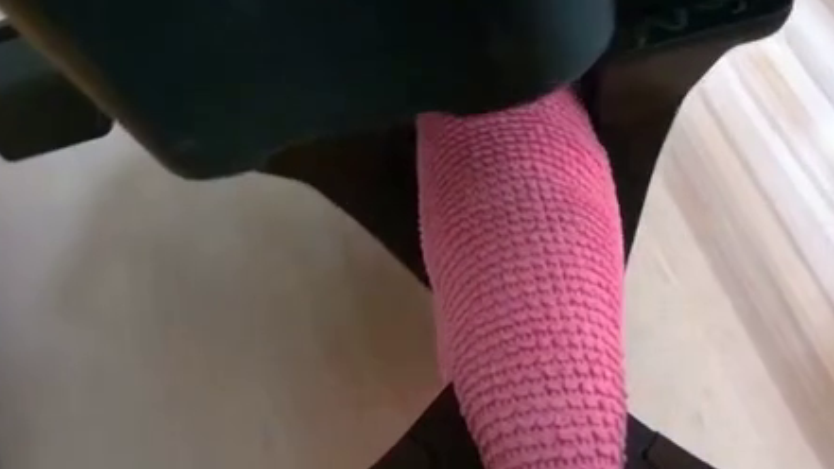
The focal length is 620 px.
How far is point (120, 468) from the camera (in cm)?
13.0
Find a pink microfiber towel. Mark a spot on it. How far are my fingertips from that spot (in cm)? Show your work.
Where the fingertips would meet: at (520, 380), depth ≈ 10.9 cm
Pink microfiber towel: at (522, 292), depth ≈ 7.9 cm
Forward = object depth - fingertip depth = 7.9 - 10.9 = -3.0 cm
Right of the fingertips ≈ -0.3 cm
Down from the fingertips ≈ -1.6 cm
Distance = sqrt(forward^2 + right^2 + down^2) = sqrt((-3.0)^2 + (-0.3)^2 + (-1.6)^2) = 3.4 cm
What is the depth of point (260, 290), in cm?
16.0
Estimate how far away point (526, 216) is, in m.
0.084
